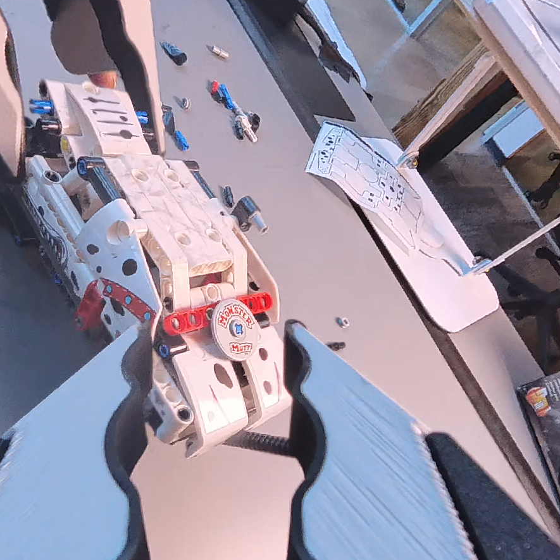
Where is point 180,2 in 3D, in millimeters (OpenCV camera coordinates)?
(-93, -237, 504)

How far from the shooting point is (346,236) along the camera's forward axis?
18.26 inches

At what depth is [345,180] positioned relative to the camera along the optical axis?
493 millimetres

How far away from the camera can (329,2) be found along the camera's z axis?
3.360 meters

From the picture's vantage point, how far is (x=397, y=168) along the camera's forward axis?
1.937 feet

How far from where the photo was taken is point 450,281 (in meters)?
0.541

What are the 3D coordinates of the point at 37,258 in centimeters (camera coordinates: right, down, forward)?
(-12.2, -0.9, 24.9)

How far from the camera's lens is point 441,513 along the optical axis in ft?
0.250

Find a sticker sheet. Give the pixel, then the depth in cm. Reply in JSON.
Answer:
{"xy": [371, 180], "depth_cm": 52.0}

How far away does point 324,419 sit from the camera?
3.79 inches

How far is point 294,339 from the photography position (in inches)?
5.00
